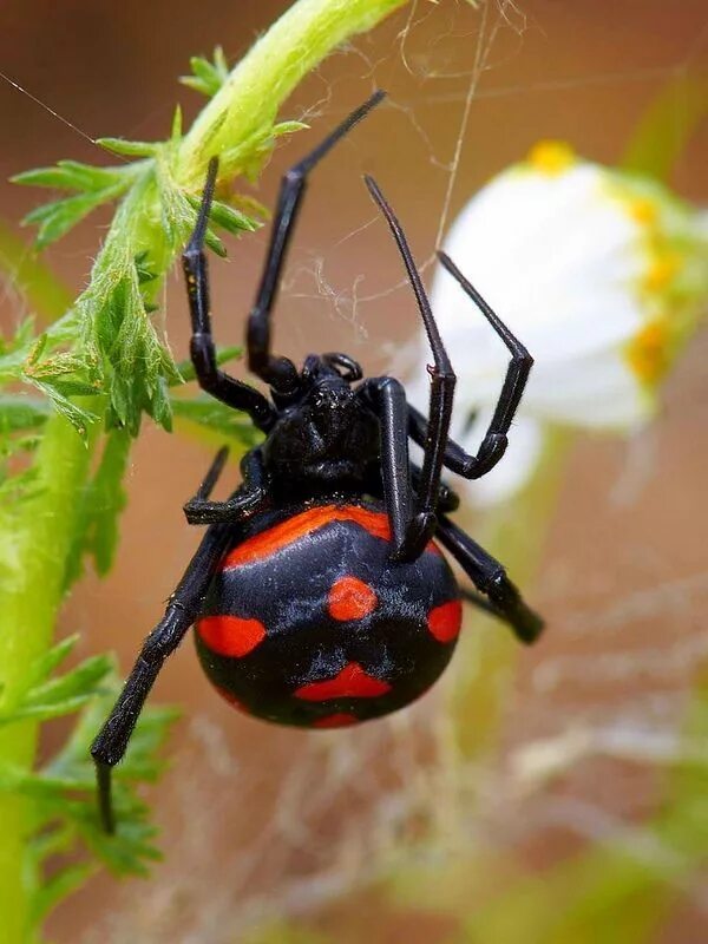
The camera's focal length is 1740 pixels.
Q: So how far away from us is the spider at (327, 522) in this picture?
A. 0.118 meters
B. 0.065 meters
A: B
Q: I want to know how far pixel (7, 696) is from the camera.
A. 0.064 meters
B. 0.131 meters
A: A
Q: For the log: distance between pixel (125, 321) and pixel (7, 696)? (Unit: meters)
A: 0.015 meters
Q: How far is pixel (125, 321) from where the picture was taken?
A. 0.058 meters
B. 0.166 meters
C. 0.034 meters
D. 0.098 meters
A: A
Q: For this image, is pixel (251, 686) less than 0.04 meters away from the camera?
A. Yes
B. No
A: B
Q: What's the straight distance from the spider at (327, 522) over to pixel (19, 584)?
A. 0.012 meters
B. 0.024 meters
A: A
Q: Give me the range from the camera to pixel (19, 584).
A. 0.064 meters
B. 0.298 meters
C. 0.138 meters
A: A
